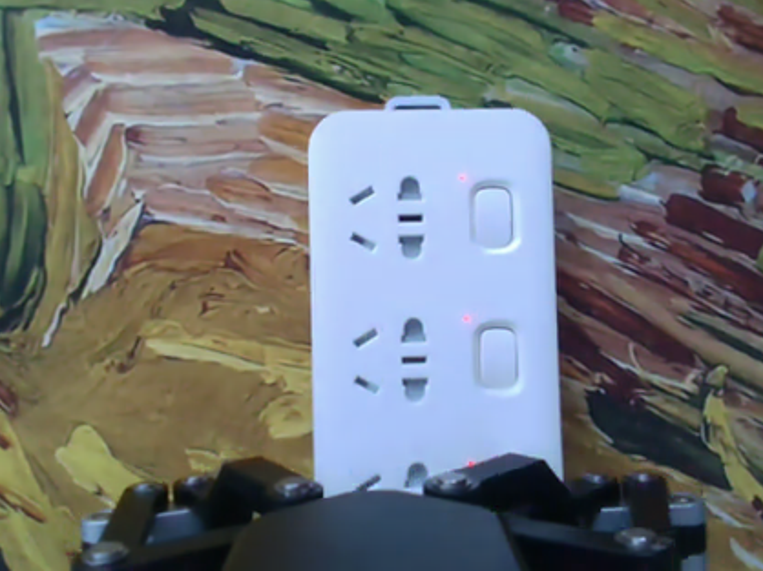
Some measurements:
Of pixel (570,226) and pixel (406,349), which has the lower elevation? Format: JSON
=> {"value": "pixel (570,226)"}
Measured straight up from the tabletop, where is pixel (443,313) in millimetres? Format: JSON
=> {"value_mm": 28}
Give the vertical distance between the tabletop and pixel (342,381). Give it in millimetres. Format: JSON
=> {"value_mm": 28}
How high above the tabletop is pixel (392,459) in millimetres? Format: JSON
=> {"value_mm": 28}
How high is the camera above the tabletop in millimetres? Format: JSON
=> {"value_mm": 270}
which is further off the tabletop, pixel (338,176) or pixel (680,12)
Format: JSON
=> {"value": "pixel (338,176)"}
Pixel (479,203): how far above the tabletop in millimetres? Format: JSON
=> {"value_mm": 28}
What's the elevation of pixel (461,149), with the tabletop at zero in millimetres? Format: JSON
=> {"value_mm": 28}
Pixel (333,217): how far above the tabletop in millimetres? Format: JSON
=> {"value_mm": 28}
